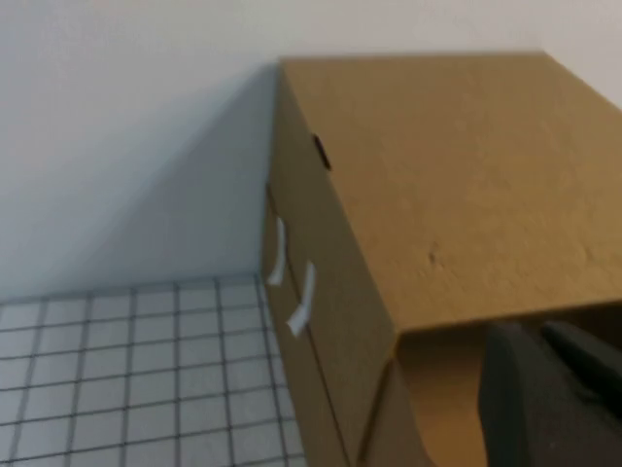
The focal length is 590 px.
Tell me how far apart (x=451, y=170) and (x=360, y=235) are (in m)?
0.11

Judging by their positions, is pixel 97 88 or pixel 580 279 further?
pixel 97 88

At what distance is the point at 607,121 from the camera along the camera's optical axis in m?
0.51

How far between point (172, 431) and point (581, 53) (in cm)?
57.1

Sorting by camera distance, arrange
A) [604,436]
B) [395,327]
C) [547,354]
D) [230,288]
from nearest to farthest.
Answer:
[604,436] → [547,354] → [395,327] → [230,288]

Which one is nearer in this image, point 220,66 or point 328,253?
point 328,253

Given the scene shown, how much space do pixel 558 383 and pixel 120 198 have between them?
0.59 meters

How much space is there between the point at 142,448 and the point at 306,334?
0.657 ft

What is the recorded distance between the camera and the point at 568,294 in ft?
1.10

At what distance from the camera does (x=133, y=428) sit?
572 mm

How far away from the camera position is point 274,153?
0.60 metres

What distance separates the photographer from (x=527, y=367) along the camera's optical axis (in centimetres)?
9.7

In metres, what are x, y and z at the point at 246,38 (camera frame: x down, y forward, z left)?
(-0.187, 0.551, 0.062)

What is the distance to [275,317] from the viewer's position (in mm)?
664

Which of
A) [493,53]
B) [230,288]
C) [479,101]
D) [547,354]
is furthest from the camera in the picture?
[230,288]

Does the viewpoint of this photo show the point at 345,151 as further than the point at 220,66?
No

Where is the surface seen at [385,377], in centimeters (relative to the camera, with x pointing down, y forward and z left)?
(7.6, 32.7, -4.0)

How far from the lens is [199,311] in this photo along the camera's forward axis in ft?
2.29

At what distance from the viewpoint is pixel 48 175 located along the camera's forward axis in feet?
1.96

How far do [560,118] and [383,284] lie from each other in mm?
277

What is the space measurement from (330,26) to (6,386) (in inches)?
18.92

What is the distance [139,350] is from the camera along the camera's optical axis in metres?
0.65

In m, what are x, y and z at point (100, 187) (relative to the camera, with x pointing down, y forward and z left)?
(-0.054, 0.616, 0.220)
